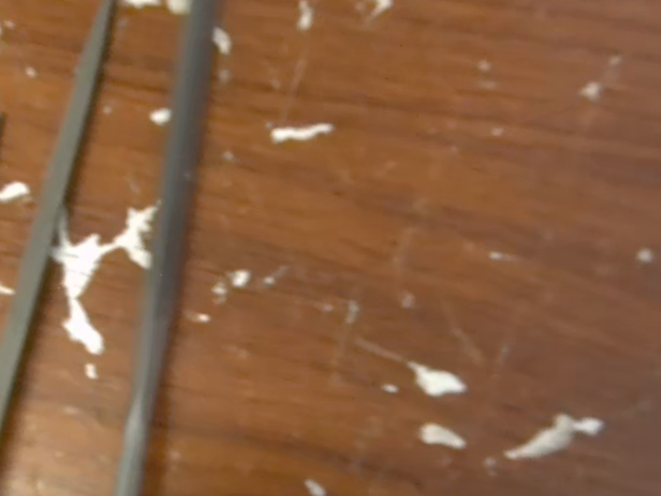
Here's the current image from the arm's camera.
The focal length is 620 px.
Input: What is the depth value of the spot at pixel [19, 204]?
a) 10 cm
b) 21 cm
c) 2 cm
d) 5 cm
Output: a)
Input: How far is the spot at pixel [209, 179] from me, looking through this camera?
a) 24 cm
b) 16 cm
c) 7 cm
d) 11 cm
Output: d)
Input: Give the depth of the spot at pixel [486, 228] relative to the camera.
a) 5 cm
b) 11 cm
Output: b)
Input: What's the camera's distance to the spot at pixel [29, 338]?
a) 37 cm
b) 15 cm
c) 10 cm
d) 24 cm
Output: c)
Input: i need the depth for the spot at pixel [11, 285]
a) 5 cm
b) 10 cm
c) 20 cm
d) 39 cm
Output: b)
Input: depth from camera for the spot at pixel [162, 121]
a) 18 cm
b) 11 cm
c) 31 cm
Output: b)
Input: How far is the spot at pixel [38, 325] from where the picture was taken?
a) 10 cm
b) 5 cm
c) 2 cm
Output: a)
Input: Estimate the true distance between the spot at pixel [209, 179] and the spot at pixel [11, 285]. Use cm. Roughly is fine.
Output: 4 cm
